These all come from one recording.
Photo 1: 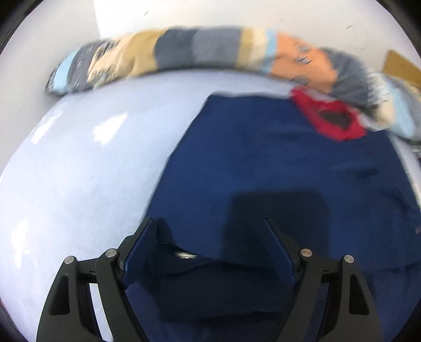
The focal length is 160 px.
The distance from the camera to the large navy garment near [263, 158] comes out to 0.170 meters.
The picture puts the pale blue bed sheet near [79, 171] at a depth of 0.205 meters.
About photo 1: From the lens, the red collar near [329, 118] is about 0.228 meters away.
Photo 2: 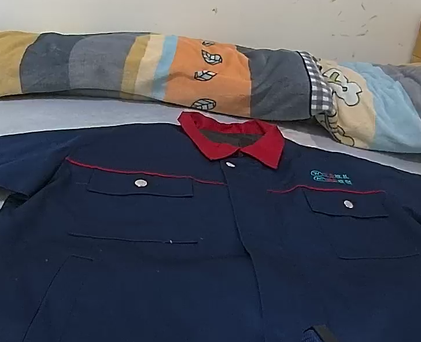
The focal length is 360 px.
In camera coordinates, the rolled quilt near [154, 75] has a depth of 0.678 meters.
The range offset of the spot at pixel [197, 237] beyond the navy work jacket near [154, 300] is 0.086 meters.
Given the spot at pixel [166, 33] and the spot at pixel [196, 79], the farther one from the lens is the spot at pixel [166, 33].
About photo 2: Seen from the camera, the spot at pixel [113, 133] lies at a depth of 0.504 meters.
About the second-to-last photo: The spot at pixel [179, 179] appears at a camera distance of 0.151 meters.
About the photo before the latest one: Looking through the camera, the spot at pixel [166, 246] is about 0.122 meters away.
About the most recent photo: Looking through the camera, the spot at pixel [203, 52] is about 0.727 meters away.
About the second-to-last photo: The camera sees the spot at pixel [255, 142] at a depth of 0.183 meters.
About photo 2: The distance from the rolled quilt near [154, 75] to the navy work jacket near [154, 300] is 0.524 meters.
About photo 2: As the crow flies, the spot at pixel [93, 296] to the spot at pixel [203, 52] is 0.606 meters.
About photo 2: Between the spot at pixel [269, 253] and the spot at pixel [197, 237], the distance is 0.071 meters.
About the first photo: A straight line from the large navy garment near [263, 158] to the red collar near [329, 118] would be 0.197 meters long.
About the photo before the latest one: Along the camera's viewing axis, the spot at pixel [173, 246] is 0.122 meters out.
